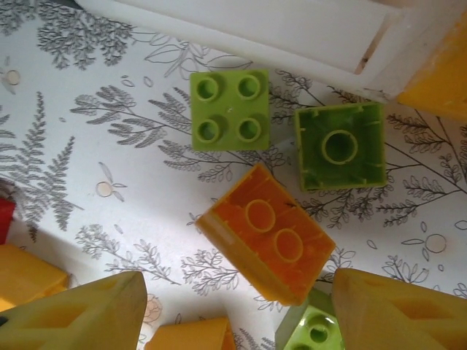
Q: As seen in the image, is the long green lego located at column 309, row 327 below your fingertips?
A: Yes.
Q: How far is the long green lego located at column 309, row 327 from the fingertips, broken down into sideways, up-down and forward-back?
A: Head 2.9 cm to the right, 3.6 cm down and 1.0 cm forward.
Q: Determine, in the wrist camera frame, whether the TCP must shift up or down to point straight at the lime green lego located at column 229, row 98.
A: Needs to go up.
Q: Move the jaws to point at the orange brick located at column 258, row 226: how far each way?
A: 0.8 cm to the right and 0.8 cm up, roughly.
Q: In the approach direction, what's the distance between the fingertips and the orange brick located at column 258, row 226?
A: About 2.1 cm along the axis.
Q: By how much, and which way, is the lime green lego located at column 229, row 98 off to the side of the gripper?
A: Maybe 0.3 cm to the left.
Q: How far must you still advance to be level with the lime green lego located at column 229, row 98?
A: 4.5 cm forward.
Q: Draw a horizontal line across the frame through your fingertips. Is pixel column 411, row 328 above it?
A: No.
